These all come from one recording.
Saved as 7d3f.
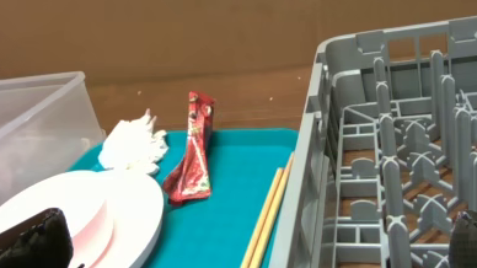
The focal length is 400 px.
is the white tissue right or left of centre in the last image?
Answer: Left.
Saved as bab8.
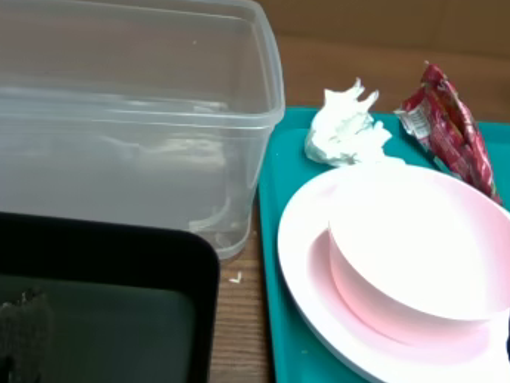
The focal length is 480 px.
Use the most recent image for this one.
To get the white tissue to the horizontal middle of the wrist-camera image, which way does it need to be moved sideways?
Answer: Left.
